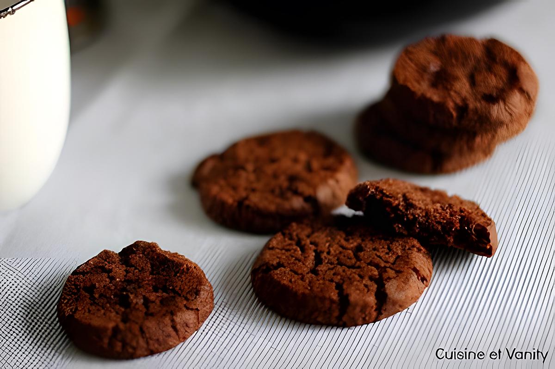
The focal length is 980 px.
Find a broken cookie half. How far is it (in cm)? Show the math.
Pixel: (425, 214)
Edge pixels: (349, 192), (496, 236)
Apparent size = √((496 - 349)² + (236 - 192)²) = 153 px
Physical size ≈ 5.2 cm
Depth = focal length · physical size / apparent size = 980 · 5.2 / 153 = 33.3 cm
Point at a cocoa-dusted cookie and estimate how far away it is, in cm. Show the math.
Pixel: (339, 273)
Edge pixels: (250, 273), (430, 273)
Apparent size = 430 - 250 = 180 px
Physical size ≈ 5.9 cm
Depth = focal length · physical size / apparent size = 980 · 5.9 / 180 = 32.1 cm
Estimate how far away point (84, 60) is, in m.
0.456
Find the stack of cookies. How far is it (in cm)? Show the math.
Pixel: (448, 105)
Edge pixels: (360, 146), (530, 66)
Apparent size = √((530 - 360)² + (146 - 66)²) = 188 px
Physical size ≈ 7.0 cm
Depth = focal length · physical size / apparent size = 980 · 7.0 / 188 = 36.5 cm
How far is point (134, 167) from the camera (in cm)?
39.5
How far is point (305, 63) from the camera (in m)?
0.455
